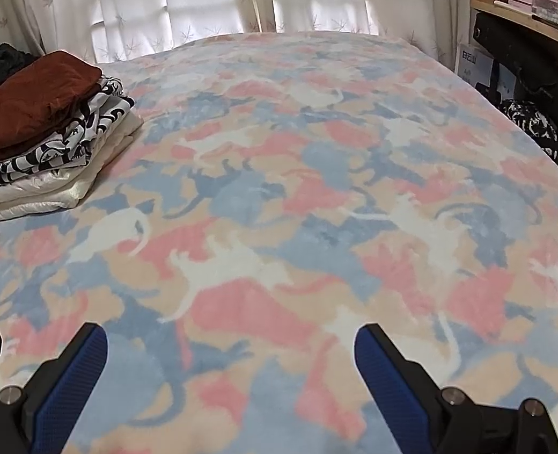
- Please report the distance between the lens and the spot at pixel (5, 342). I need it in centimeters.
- Roughly 27.0cm.
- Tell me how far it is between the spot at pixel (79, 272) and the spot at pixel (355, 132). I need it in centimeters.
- Roughly 50.0cm.
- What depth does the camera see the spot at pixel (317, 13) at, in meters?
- Roughly 1.198m.
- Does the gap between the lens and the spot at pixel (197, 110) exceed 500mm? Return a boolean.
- True
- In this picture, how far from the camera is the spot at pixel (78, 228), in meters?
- Roughly 0.420m.
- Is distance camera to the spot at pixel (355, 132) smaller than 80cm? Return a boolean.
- True
